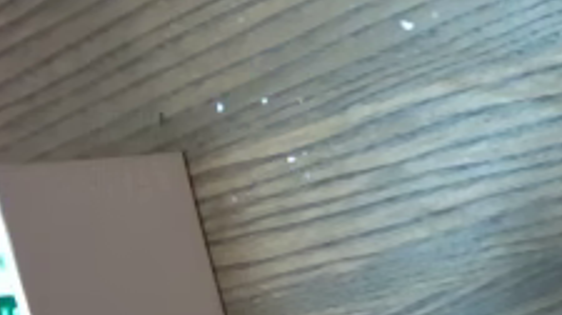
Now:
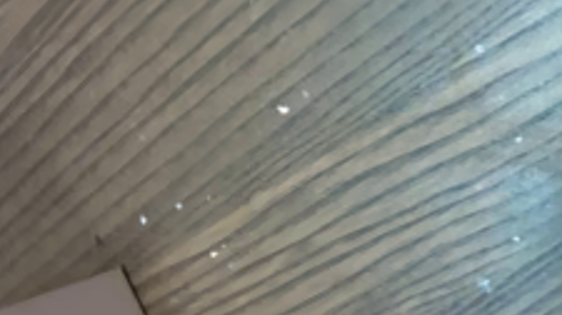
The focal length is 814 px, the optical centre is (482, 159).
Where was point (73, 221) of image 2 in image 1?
[138, 92]
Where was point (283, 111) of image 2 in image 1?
[406, 27]
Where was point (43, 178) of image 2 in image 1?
[114, 40]
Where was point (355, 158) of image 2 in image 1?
[473, 92]
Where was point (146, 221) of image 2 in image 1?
[222, 109]
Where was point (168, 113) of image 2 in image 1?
[277, 1]
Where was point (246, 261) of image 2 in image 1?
[325, 173]
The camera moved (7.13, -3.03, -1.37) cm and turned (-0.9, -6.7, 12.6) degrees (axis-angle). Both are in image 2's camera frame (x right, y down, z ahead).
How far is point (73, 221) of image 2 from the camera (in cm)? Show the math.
Match in image 1: (138, 92)
Lens distortion: small
Without the rotation = (138, 92) rotated by (0.9, 6.7, -12.6) degrees = (237, 146)
Disparity in x = 237 - 73 = 164 px
Pixels from centre = 237 - 482 = -245 px
Depth = (focal length * move right - pixels from centre * move ahead) / disparity = (814 * 7.13 - (-245) * (-1.37)) / 164 = (5803.82 - 335.65) / 164 = 5468.17 / 164 = 33.3 cm
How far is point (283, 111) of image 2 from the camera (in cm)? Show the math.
Match in image 1: (406, 27)
Lens distortion: small
Without the rotation = (406, 27) rotated by (0.9, 6.7, -12.6) degrees = (472, 24)
Disparity in x = 472 - 283 = 189 px
Pixels from centre = 472 - 482 = -10 px
Depth = (focal length * move right - pixels from centre * move ahead) / disparity = (814 * 7.13 - (-10) * (-1.37)) / 189 = (5803.82 - 13.7) / 189 = 5790.12 / 189 = 30.6 cm
